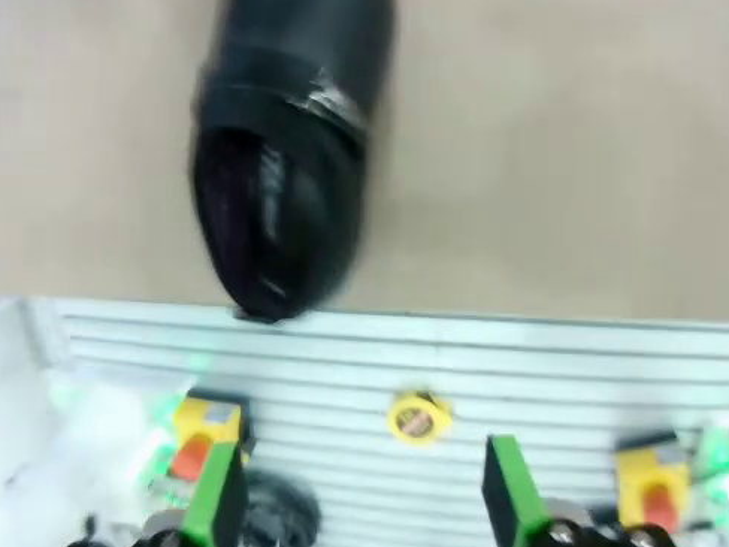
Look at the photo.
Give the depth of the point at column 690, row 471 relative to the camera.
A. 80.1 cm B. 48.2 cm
B

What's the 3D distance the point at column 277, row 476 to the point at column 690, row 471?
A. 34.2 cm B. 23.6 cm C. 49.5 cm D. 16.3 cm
C

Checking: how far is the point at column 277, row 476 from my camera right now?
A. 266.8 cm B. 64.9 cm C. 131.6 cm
B

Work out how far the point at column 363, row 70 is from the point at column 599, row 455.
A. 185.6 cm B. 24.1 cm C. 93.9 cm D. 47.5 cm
D

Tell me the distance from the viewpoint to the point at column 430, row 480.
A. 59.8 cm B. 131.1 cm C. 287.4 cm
A

